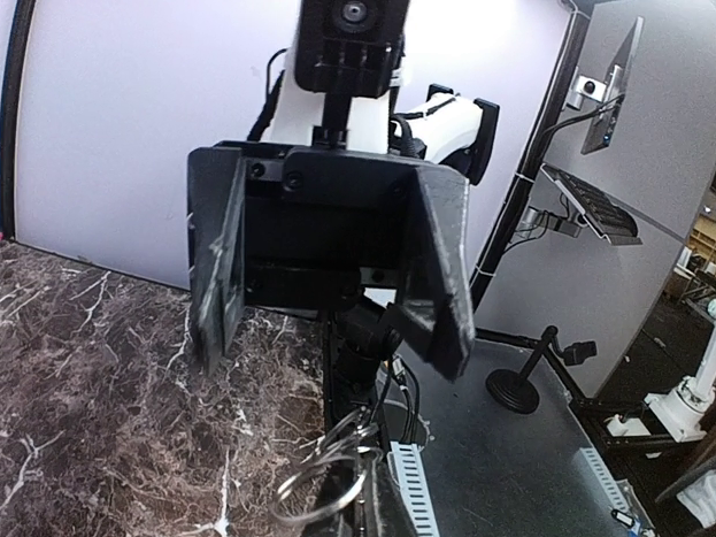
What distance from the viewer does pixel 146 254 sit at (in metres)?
0.696

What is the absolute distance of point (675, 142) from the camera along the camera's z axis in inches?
34.57

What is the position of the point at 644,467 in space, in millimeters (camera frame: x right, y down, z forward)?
(558, 383, 557)

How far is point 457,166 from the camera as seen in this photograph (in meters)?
0.481

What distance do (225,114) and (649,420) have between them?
1077 millimetres

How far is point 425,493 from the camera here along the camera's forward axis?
423 mm

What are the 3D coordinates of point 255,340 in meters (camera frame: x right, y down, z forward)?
(-0.160, 0.113, 0.597)

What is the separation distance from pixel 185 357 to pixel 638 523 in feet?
2.430

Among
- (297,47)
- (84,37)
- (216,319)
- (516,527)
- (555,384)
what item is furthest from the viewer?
(555,384)

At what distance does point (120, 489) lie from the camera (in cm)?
30.2

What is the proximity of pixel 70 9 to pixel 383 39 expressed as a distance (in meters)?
0.746

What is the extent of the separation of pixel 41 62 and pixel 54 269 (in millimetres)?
402

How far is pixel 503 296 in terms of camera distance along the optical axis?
953 mm

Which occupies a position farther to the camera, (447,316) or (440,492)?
(440,492)

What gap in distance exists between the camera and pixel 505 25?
1.863 feet

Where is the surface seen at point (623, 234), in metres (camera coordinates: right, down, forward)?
(0.540, -0.071, 0.676)

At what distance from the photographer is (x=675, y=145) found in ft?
2.895

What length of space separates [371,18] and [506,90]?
61.0 cm

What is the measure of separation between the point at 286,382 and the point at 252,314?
0.168 m

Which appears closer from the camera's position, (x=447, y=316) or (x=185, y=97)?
(x=447, y=316)

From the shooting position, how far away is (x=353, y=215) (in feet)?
0.532

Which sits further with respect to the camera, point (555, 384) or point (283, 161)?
point (555, 384)

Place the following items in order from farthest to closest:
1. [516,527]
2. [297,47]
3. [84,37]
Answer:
[84,37] → [516,527] → [297,47]
